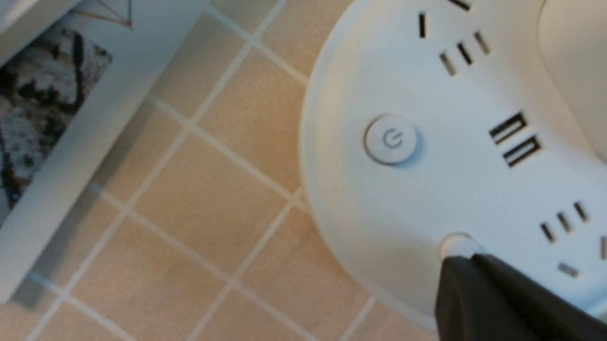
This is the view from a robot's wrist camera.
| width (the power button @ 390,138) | 1.6 cm |
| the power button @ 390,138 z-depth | 13.0 cm |
